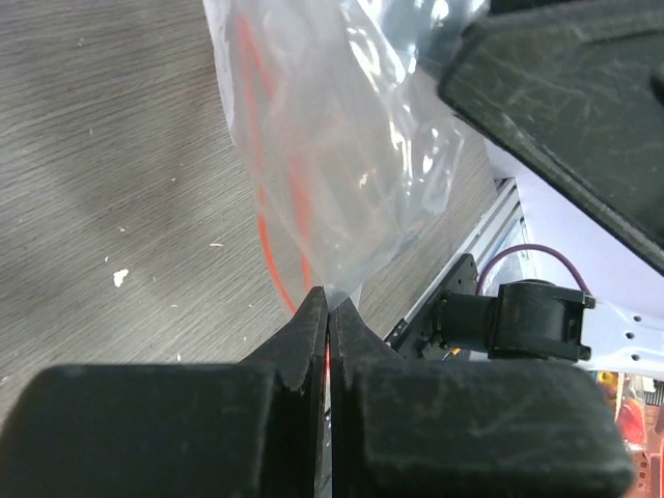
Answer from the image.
Q1. how much behind the point at (151, 210) is the point at (402, 273)
A1. 18.9 centimeters

Q2. Where along the depth axis is the point at (198, 175), counting from the camera?
A2. 26.8 centimeters

Q3. which is deeper the point at (597, 150) or the point at (142, 80)
A3. The point at (142, 80)

Q4. What is the distance between the camera and the point at (606, 199)?
A4. 8.2 centimeters

